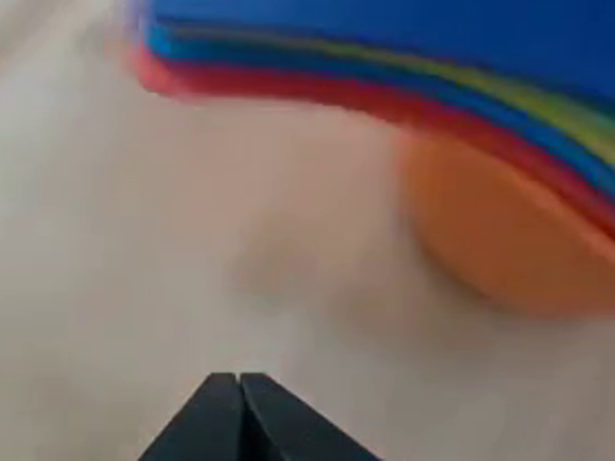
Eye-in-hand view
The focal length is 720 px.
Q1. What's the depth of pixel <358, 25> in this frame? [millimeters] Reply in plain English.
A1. Pixel <358, 25> sits 105 mm from the camera.

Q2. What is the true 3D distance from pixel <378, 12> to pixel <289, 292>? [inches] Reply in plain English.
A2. The Euclidean distance from pixel <378, 12> to pixel <289, 292> measures 2.9 in.

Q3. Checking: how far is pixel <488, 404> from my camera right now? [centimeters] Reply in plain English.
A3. Pixel <488, 404> lies at roughly 17.1 cm from the camera.

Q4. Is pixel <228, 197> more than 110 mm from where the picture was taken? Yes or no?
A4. Yes.

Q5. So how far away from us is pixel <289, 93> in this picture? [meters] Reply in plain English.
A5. Measured from the camera, pixel <289, 93> is 0.113 m away.

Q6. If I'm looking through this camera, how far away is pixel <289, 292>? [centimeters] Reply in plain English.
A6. Pixel <289, 292> lies at roughly 16.2 cm from the camera.

